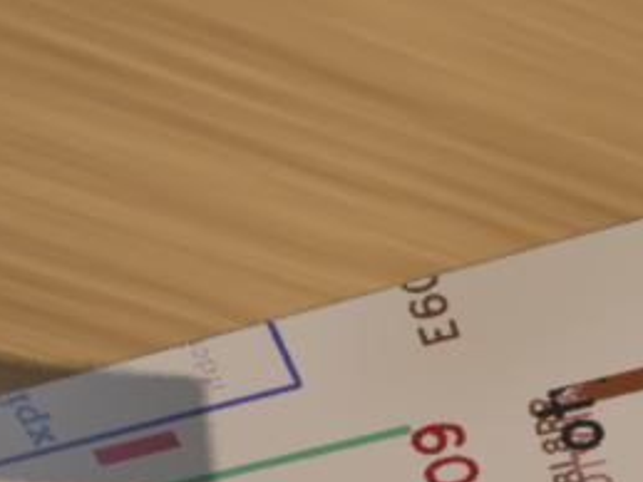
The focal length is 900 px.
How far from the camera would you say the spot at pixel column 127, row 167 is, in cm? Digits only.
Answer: 10.7
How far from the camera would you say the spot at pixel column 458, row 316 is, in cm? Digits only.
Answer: 11.3
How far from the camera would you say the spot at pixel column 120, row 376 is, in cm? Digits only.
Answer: 12.2
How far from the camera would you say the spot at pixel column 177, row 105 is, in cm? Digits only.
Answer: 10.3
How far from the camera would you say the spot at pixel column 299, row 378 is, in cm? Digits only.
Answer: 12.0
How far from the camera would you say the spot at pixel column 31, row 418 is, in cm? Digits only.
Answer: 12.7
